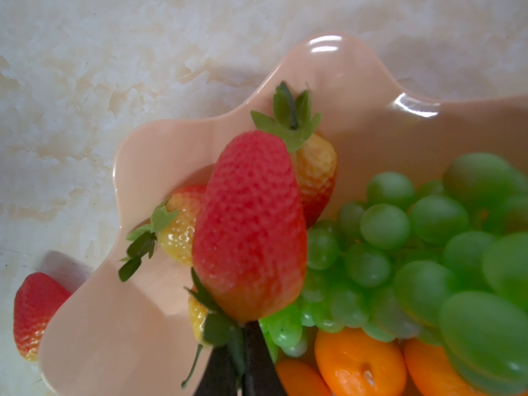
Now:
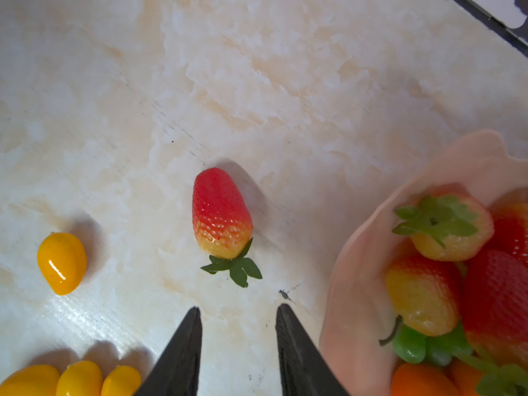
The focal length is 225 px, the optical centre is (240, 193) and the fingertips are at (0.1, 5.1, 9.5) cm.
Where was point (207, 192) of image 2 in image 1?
[20, 306]
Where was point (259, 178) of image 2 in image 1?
[83, 253]
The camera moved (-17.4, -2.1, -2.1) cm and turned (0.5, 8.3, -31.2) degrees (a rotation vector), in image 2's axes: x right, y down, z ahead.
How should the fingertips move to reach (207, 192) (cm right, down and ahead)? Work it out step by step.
Same point in image 1: (20, 306)
Lens distortion: small
Corrected for the turn = (20, 306) rotated by (-0.5, -8.3, 31.2) degrees = (-90, 164)
Shift in x = -90 − 207 = -297 px
Pixels from centre = -90 − 240 = -330 px
Depth = (focal length × move right − pixels from centre × move ahead) / shift = (225 × (-17.4) − (-330) × (-2.1)) / (-297) = (-3915 − 693) / (-297) = -4608 / (-297) = 15.5 cm
Right of the camera = (x − centre x) × depth / focal length = (207 − 240) × 15.5 / 225 = -2.3 cm
Down from the camera = (y − centre y) × depth / focal length = (192 − 193) × 15.5 / 225 = -0.1 cm
Offset = (right, down, depth) − fingertips = (-2.3, -0.1, 15.5) − (0.1, 5.1, 9.5) = (-2.4, -5.2, 6.0) cm
Between the fingers? no
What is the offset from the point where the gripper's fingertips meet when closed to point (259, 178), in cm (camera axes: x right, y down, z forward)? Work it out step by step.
Same point in image 1: (83, 253)
Lens distortion: small
Corrected for the turn = (83, 253) rotated by (-0.5, -8.3, 31.2) degrees = (19, 152)
Shift in x = 19 − 259 = -240 px
Pixels from centre = 19 − 240 = -221 px
Depth = (focal length × move right − pixels from centre × move ahead) / shift = (225 × (-17.4) − (-221) × (-2.1)) / (-240) = (-3915 − 464.1) / (-240) = -4379.1 / (-240) = 18.2 cm
Right of the camera = (x − centre x) × depth / focal length = (259 − 240) × 18.2 / 225 = 1.5 cm
Down from the camera = (y − centre y) × depth / focal length = (178 − 193) × 18.2 / 225 = -1.2 cm
Offset = (right, down, depth) − fingertips = (1.5, -1.2, 18.2) − (0.1, 5.1, 9.5) = (1.4, -6.3, 8.7) cm
Between the fingers? no
